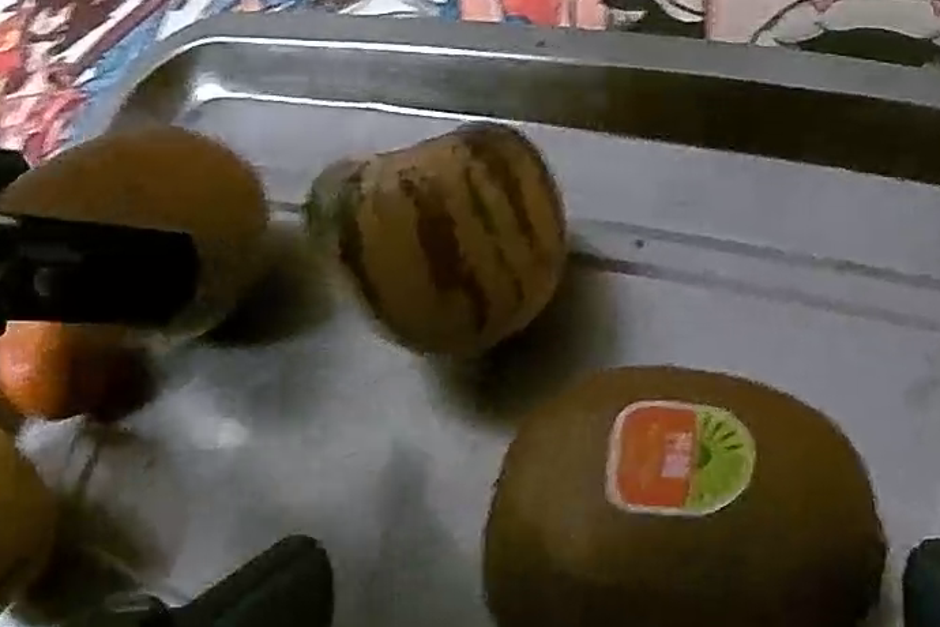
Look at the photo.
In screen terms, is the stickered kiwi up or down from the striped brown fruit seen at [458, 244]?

Down.

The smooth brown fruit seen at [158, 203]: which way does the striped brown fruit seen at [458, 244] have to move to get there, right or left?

Left.

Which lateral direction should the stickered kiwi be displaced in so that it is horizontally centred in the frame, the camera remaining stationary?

Left.

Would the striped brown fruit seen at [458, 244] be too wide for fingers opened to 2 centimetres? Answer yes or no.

Yes.

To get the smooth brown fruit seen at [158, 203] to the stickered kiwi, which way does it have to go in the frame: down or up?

Down.

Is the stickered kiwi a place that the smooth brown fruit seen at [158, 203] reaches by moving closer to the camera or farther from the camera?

Closer.

